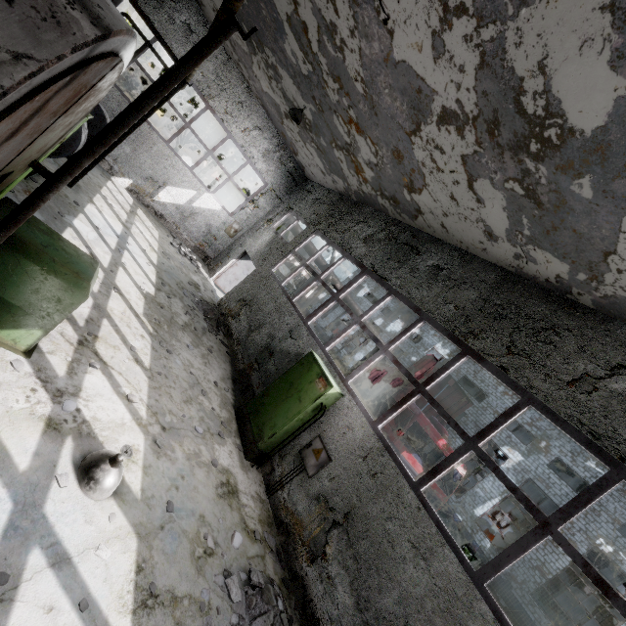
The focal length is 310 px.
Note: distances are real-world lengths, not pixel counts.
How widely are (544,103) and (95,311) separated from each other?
7.63m

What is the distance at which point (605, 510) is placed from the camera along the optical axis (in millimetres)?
19859

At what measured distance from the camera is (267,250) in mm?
13531

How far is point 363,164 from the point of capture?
9.12 m

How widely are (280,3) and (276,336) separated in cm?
799

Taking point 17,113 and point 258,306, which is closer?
point 17,113

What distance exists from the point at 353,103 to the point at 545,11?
187 inches

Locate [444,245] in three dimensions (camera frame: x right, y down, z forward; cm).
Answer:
(339, -172, 805)

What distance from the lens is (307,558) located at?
212 inches

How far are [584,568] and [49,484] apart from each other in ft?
20.2

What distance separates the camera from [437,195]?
6914 mm

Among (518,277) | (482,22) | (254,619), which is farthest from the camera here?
(518,277)

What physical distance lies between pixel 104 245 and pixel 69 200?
1.66 meters

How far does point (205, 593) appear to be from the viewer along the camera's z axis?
3918 mm

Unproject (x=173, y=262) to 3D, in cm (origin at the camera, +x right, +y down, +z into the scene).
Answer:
(-537, -194, 1206)

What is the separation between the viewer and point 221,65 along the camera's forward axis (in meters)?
12.7

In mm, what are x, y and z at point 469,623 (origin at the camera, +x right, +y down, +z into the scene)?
(1968, 3893, 3924)

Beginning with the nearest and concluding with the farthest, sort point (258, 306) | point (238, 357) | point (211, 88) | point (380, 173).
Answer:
point (380, 173)
point (238, 357)
point (258, 306)
point (211, 88)

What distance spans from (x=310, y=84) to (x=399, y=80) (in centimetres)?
395

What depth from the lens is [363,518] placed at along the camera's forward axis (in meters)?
5.28

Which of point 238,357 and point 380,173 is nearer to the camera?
point 380,173

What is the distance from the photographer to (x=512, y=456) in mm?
24078

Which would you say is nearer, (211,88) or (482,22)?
(482,22)
